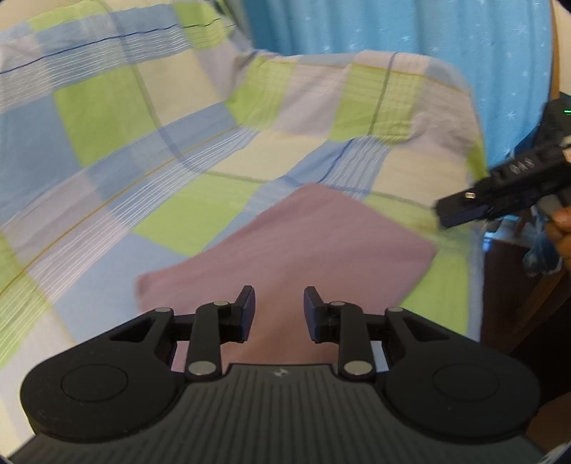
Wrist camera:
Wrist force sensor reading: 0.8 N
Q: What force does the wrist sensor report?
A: The wrist sensor reports a force of 0.8 N.
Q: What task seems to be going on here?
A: The grippers seem to be handling or folding a grey-purple cloth on a bed.
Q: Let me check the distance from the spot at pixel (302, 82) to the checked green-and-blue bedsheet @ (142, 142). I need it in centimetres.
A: 34.4 centimeters
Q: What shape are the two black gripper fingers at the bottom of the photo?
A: They are narrow upright prongs that rise from a wider black base.
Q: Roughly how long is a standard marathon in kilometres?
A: About 42 kilometres
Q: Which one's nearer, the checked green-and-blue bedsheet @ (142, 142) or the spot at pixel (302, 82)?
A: the checked green-and-blue bedsheet @ (142, 142)
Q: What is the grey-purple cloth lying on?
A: It is lying on a surface covered with a green, blue and white checked sheet.
